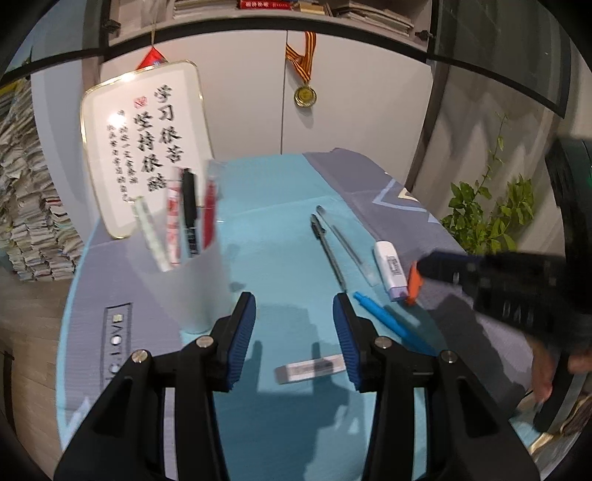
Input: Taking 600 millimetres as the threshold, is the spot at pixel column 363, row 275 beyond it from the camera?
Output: No.
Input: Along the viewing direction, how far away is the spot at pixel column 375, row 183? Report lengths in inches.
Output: Close to 16.2 inches.
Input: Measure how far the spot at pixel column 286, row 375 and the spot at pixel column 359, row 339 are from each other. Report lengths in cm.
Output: Somewhere around 11.4 centimetres.
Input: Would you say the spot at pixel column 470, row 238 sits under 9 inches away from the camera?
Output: No.
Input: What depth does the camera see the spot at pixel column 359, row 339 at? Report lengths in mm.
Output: Approximately 82 millimetres.
